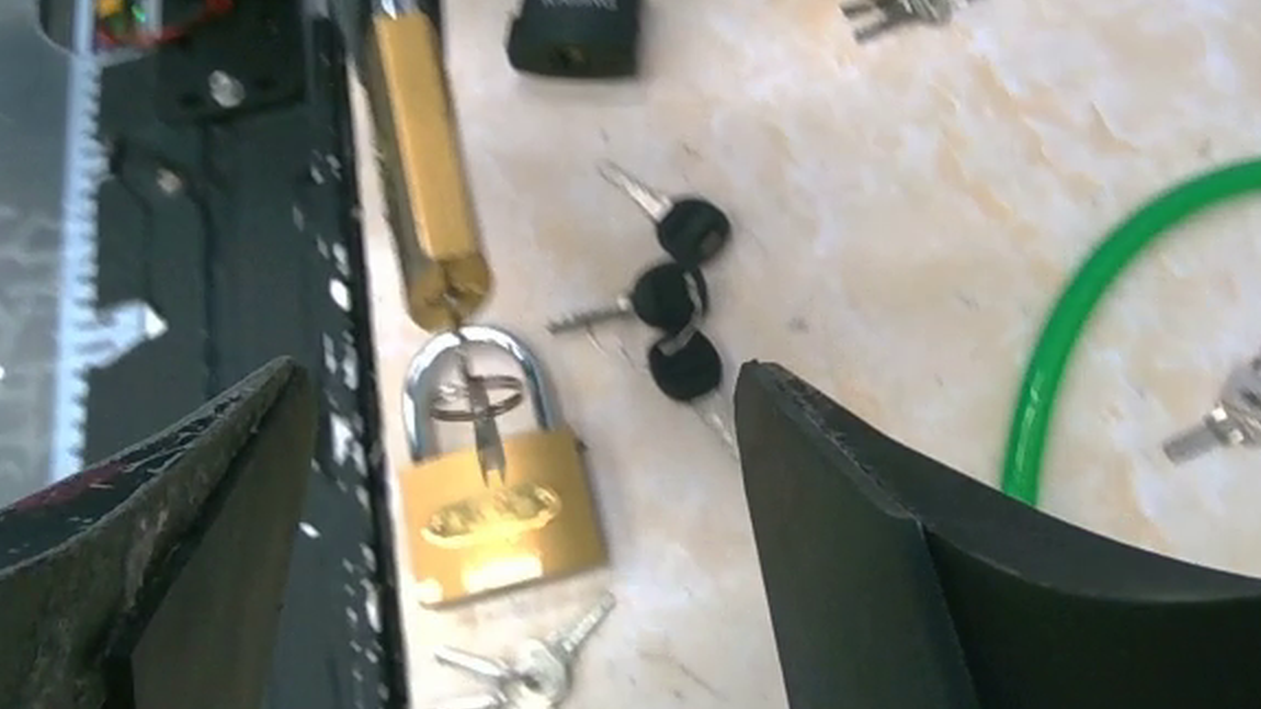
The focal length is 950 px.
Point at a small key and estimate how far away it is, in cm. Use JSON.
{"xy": [683, 356], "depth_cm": 35.7}
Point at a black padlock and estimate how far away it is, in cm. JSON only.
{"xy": [573, 38], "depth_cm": 39.8}
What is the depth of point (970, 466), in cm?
33.4
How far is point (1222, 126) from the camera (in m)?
0.37
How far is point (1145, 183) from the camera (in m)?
0.36
